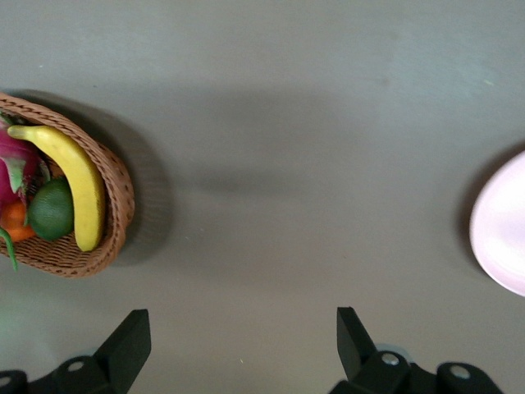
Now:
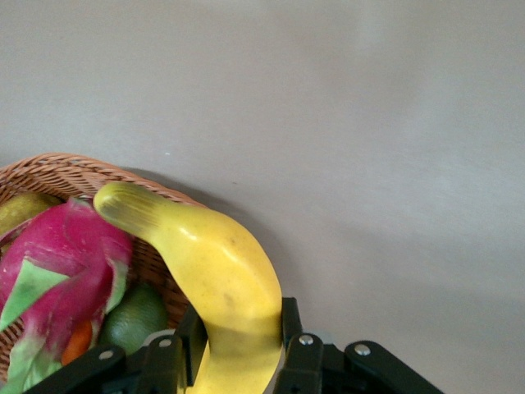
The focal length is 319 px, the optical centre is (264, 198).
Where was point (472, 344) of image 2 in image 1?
[285, 200]
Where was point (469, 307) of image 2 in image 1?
[281, 172]
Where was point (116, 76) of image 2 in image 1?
out of view
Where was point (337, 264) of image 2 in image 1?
[181, 145]
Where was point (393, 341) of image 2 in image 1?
[229, 201]
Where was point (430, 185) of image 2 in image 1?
[241, 72]
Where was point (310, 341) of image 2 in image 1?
on the gripper
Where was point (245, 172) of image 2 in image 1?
[102, 76]
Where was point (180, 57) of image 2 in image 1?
out of view
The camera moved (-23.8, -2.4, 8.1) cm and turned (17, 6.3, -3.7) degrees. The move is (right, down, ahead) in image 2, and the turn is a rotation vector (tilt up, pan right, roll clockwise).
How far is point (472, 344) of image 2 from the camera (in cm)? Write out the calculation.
Match in image 1: (285, 200)
Lens distortion: small
With the camera's turn undone = (285, 200) rotated by (-17, -6.3, 3.7) degrees = (246, 298)
Disparity in x = 246 - 472 = -226 px
Pixels from centre = 246 - 264 = -18 px
Depth = (focal length * move right - pixels from centre * move ahead) / disparity = (319 * (-23.8) - (-18) * 8.1) / (-226) = (-7592.2 - (-145.8)) / (-226) = -7446.4 / (-226) = 32.9 cm
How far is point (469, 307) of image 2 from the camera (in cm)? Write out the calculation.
Match in image 1: (281, 172)
Lens distortion: small
With the camera's turn undone = (281, 172) rotated by (-17, -6.3, 3.7) degrees = (244, 268)
Disparity in x = 244 - 469 = -225 px
Pixels from centre = 244 - 264 = -20 px
Depth = (focal length * move right - pixels from centre * move ahead) / disparity = (319 * (-23.8) - (-20) * 8.1) / (-225) = (-7592.2 - (-162)) / (-225) = -7430.2 / (-225) = 33.0 cm
